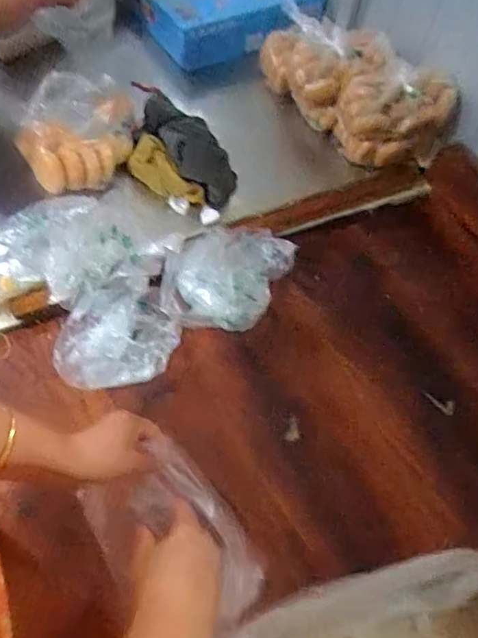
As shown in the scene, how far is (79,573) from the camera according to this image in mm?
604

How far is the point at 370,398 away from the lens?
68.4 centimetres

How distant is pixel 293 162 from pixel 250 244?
377 mm

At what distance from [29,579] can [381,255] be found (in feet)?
2.295

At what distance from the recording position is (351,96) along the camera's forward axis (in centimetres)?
77.2

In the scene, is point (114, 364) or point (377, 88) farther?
point (377, 88)

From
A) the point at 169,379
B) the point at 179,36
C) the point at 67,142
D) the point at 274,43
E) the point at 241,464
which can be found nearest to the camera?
the point at 241,464

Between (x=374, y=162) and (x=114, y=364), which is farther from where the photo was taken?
(x=374, y=162)

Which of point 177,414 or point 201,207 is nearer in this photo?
point 177,414

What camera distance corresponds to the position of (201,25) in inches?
37.94

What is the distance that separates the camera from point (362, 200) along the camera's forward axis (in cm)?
85.8

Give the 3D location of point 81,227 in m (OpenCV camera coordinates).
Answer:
(-0.231, -0.133, 0.702)

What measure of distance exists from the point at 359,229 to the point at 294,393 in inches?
13.26

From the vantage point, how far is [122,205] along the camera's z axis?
74.0 centimetres

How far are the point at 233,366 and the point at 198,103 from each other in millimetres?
679

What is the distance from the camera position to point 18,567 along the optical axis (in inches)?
23.29

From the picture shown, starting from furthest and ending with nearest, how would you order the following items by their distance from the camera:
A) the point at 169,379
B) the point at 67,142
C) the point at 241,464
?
1. the point at 67,142
2. the point at 169,379
3. the point at 241,464

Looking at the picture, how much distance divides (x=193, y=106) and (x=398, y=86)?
0.515 meters

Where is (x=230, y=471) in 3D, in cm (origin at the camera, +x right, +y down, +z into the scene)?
(-1.1, 19.6, 61.4)

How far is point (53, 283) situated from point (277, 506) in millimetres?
425

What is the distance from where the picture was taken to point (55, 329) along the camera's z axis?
722 mm

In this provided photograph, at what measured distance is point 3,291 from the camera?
27.90 inches

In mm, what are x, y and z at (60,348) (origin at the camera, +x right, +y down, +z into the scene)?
(-242, 40, 645)
